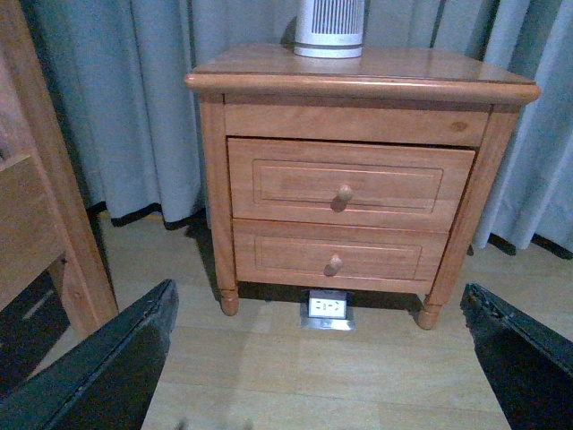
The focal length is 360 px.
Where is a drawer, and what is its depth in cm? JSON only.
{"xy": [398, 187], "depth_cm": 54.6}
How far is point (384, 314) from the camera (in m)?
0.764
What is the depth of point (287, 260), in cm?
64.8
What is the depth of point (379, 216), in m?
0.576
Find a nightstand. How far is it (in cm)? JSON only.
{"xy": [353, 166], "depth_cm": 53.7}
